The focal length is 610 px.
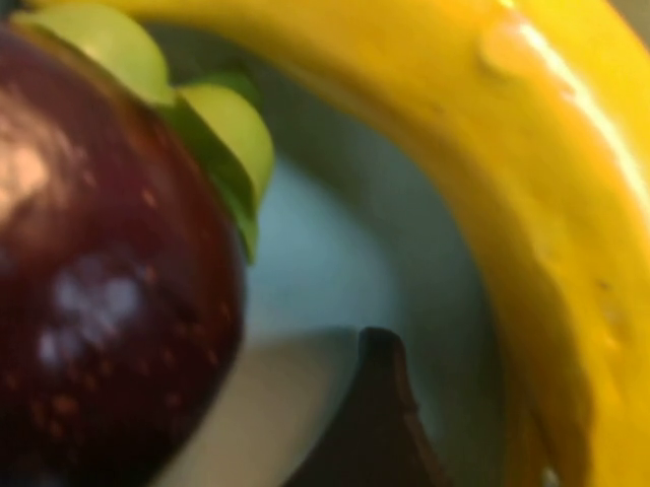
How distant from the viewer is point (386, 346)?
0.108 metres

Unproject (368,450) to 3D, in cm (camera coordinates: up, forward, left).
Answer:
(-2.5, 7.9, -0.6)

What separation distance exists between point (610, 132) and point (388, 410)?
1.85 inches

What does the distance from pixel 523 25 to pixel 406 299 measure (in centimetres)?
5.5

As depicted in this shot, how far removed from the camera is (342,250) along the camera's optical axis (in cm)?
11.4

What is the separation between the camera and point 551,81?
0.078 meters

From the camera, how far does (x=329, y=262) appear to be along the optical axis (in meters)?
0.115

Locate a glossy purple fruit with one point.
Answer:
(103, 275)

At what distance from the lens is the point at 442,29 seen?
80 mm

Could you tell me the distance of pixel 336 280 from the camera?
0.379 feet

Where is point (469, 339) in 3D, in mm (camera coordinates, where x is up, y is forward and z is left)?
(-16, 119, -28)

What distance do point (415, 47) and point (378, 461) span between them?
0.054 m

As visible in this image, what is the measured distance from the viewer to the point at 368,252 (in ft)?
0.376

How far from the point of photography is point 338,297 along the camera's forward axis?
116mm

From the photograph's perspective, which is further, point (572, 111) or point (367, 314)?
point (367, 314)

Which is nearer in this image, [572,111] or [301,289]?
[572,111]
